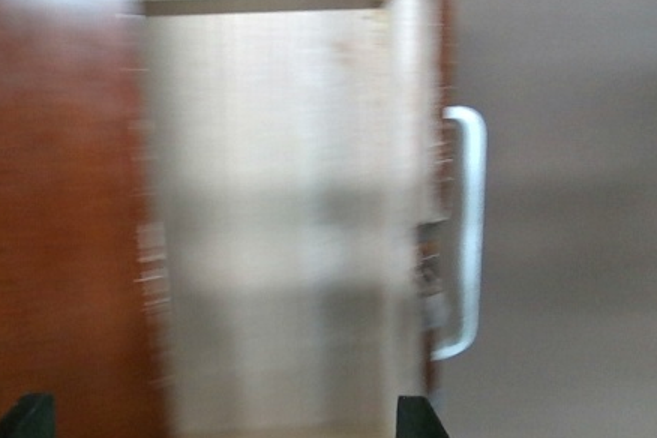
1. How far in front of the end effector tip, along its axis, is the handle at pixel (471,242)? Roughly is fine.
Roughly 22 centimetres ahead of the tips.
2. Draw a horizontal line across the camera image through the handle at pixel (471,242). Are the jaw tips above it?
No.
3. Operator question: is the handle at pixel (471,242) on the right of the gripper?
yes
